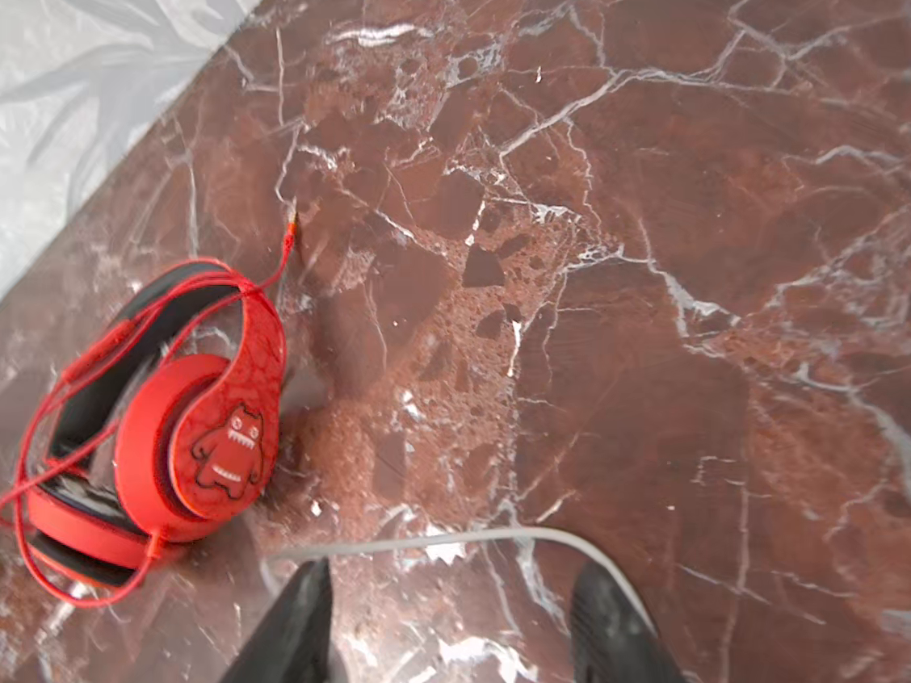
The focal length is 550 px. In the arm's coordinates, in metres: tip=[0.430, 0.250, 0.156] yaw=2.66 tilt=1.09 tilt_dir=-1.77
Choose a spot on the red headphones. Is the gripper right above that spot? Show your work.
Red headphones: at (191, 442)
Spot straight below the gripper: (623, 609)
Gap right in the picture ≈ -0.172 m
Gap up in the picture ≈ 0.066 m
Picture right, in the arm's axes = (cos(yaw), sin(yaw)) = (cos(2.66), sin(2.66)) = (-0.886, 0.463)
Picture up, in the arm's axes = (-sin(yaw), cos(yaw)) = (-0.463, -0.886)
Move = gap right · picture right + gap up · picture up = -0.172 · (-0.886, 0.463) + 0.066 · (-0.463, -0.886) = (0.122, -0.138) m
Goal = tip + move = (0.430, 0.250) + (0.122, -0.138) = (0.552, 0.112) m
Length of the move = √(0.122² + (-0.138)²) = 0.184 m
Lined up (within 0.02 m)? 0.184 ≥ 0.02, so no
